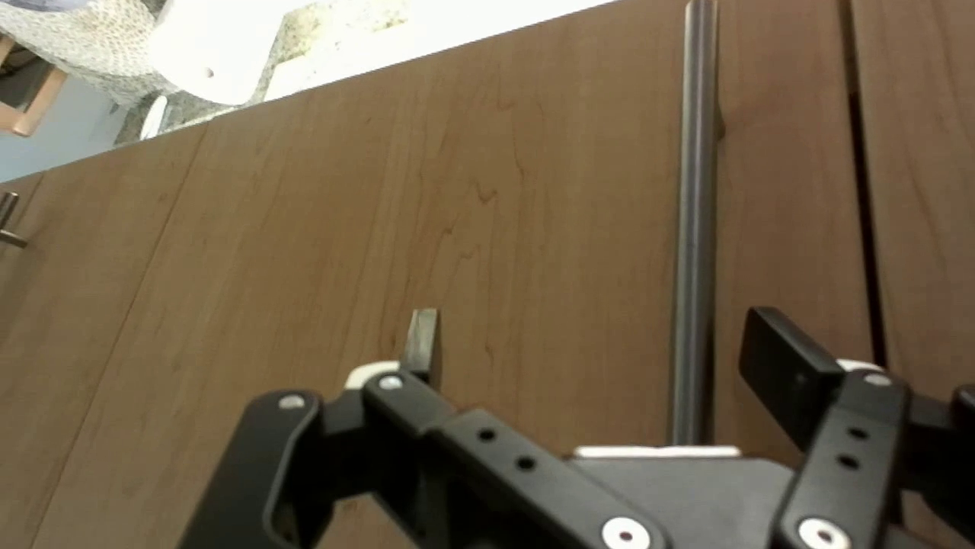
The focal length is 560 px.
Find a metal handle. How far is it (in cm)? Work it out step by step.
Pixel: (692, 353)
Edge pixels: (679, 222), (715, 223)
Apparent span = √((715 − 679)² + (223 − 222)²) = 36 px
Real span ≈ 1.1 cm
Depth = focal length × real span ÷ apparent span = 560 × 1.1 ÷ 36 = 17.1 cm
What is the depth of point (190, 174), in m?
0.412
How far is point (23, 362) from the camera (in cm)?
42.2
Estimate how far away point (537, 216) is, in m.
0.231
